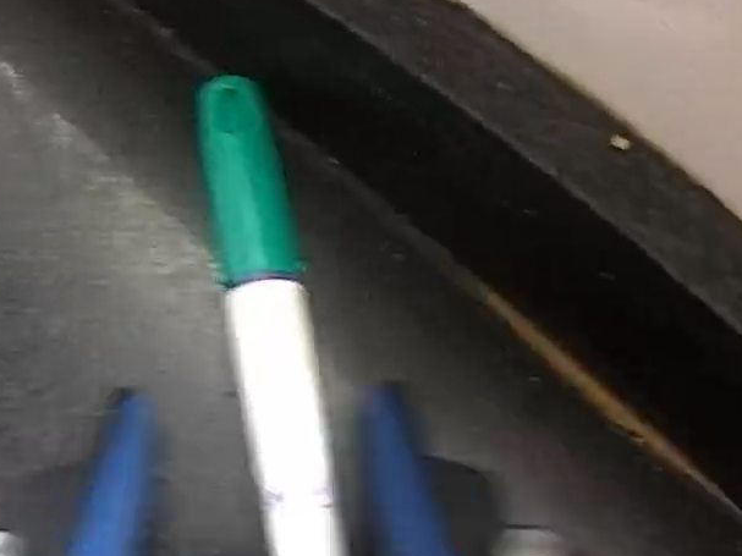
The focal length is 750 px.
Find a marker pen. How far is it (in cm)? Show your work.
Pixel: (271, 345)
Opposite edges: (230, 343), (311, 330)
Apparent size = √((311 - 230)² + (343 - 330)²) = 82 px
Real size ≈ 1.4 cm
Distance = focal length × real size / apparent size = 750 × 1.4 / 82 = 12.8 cm
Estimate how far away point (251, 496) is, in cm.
12.1
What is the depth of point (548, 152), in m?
0.105
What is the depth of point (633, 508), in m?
0.116
